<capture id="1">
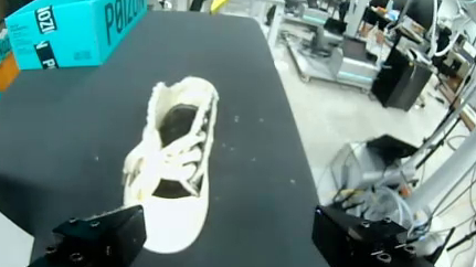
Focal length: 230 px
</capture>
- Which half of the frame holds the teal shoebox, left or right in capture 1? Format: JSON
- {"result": "left"}
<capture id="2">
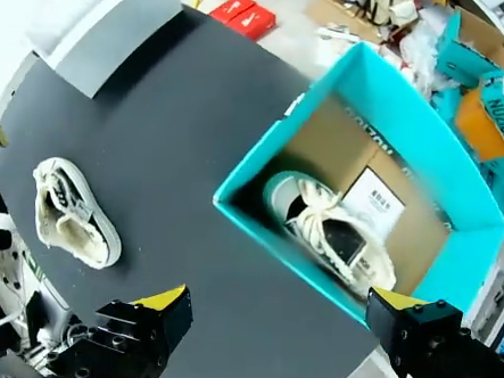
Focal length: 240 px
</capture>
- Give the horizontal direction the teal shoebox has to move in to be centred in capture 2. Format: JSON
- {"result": "left"}
